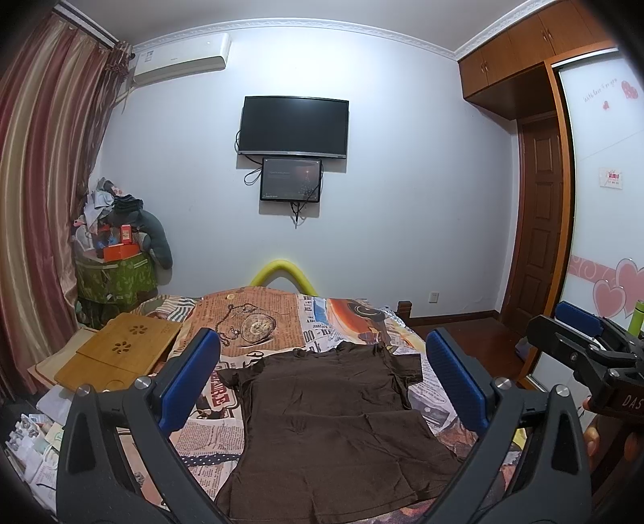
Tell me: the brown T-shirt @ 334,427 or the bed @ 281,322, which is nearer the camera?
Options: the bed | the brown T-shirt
the brown T-shirt
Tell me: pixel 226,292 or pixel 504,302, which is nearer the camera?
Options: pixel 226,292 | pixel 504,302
pixel 226,292
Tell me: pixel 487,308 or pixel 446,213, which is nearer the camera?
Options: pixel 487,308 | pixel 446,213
pixel 446,213
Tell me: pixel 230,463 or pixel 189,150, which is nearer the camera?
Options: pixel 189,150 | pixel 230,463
pixel 230,463
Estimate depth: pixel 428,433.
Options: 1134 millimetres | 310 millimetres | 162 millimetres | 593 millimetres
310 millimetres
